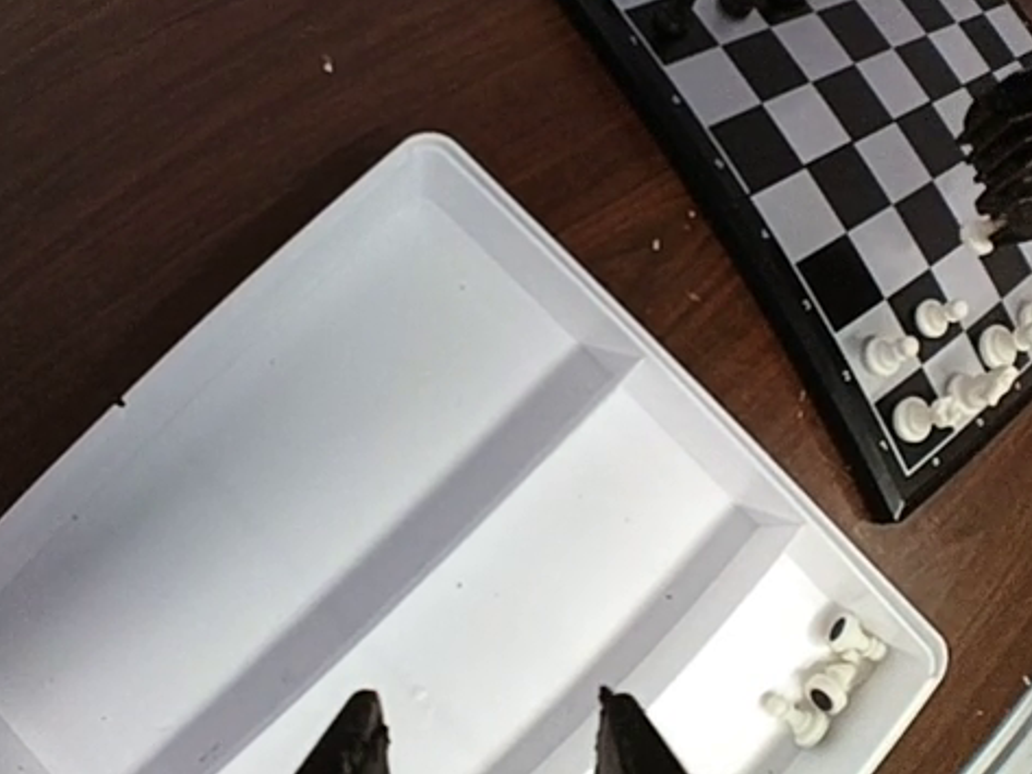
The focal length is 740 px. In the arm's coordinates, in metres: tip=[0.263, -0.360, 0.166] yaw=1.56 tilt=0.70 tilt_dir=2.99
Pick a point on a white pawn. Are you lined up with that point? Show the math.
White pawn: pixel (808, 727)
Spot straight below the gripper: (443, 619)
Gap right in the image ≈ 0.134 m
Gap up in the image ≈ -0.048 m
Image right, in the arm's axes = (cos(yaw), sin(yaw)) = (cos(1.56), sin(1.56)) = (0.011, 1.000)
Image up, in the arm's axes = (-sin(yaw), cos(yaw)) = (-1.000, 0.011)
Move = gap right × image right + gap up × image up = 0.134 × (0.011, 1.000) + (-0.048) × (-1.000, 0.011) = (0.049, 0.133) m
Goal = tip + move = (0.263, -0.360) + (0.049, 0.133) = (0.312, -0.227) m
Length of the move = √(0.049² + 0.133²) = 0.142 m
Lined up (within 0.02 m)? 0.142 ≥ 0.02, so no
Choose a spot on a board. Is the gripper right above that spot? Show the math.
Board: pixel (808, 118)
Spot straight below the gripper: (443, 619)
Gap right in the image ≈ 0.151 m
Gap up in the image ≈ 0.197 m
Image right, in the arm's axes = (cos(yaw), sin(yaw)) = (cos(1.56), sin(1.56)) = (0.011, 1.000)
Image up, in the arm's axes = (-sin(yaw), cos(yaw)) = (-1.000, 0.011)
Move = gap right × image right + gap up × image up = 0.151 × (0.011, 1.000) + 0.197 × (-1.000, 0.011) = (-0.195, 0.153) m
Goal = tip + move = (0.263, -0.360) + (-0.195, 0.153) = (0.068, -0.207) m
Length of the move = √((-0.195)² + 0.153²) = 0.248 m
Lined up (within 0.02 m)? 0.248 ≥ 0.02, so no
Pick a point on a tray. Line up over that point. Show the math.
Tray: pixel (415, 476)
Spot straight below the gripper: (443, 619)
Gap right in the image ≈ -0.010 m
Gap up in the image ≈ 0.049 m
Image right, in the arm's axes = (cos(yaw), sin(yaw)) = (cos(1.56), sin(1.56)) = (0.011, 1.000)
Image up, in the arm's axes = (-sin(yaw), cos(yaw)) = (-1.000, 0.011)
Move = gap right × image right + gap up × image up = -0.010 × (0.011, 1.000) + 0.049 × (-1.000, 0.011) = (-0.049, -0.009) m
Goal = tip + move = (0.263, -0.360) + (-0.049, -0.009) = (0.214, -0.369) m
Length of the move = √((-0.049)² + (-0.009)²) = 0.050 m
Lined up before the move (within 0.02 m)? 0.050 ≥ 0.02, so no
